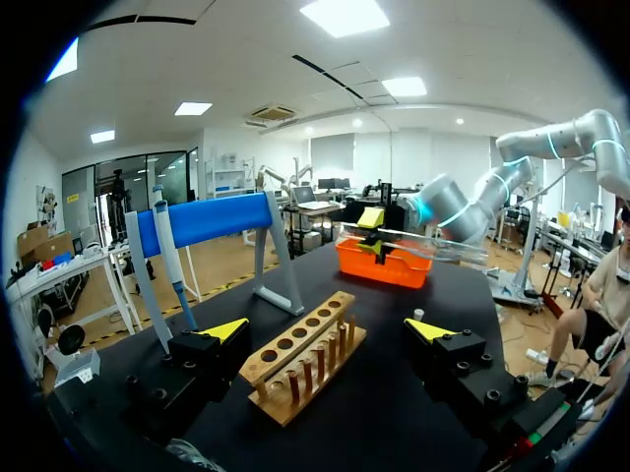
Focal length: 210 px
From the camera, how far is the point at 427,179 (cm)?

445.2 centimeters

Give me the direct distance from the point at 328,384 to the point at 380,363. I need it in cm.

9.8 centimeters

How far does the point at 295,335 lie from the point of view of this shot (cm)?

28.5 centimeters

